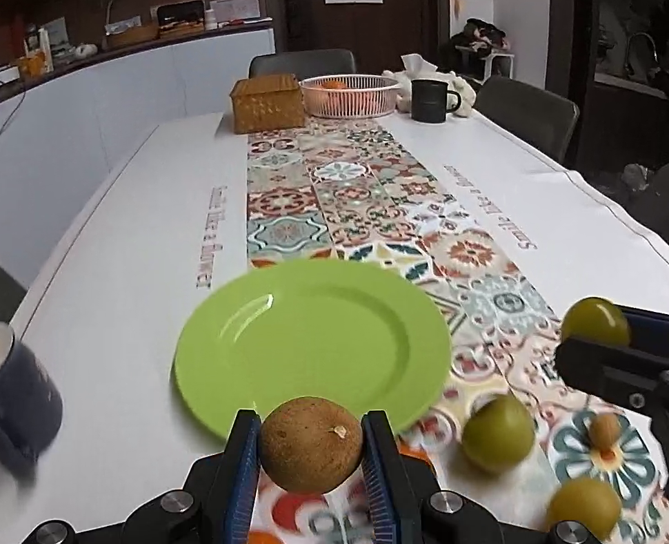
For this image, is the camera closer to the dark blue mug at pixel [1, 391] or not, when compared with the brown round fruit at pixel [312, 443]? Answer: no
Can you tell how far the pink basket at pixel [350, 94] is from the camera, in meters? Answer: About 0.938 meters.
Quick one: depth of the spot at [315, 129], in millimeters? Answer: Close to 906 millimeters.
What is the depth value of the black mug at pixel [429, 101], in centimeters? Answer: Around 91.6 centimeters.
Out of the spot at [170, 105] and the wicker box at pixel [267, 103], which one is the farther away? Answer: The spot at [170, 105] is deeper.
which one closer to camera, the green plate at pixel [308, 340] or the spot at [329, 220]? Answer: Pretty sure it's the green plate at pixel [308, 340].
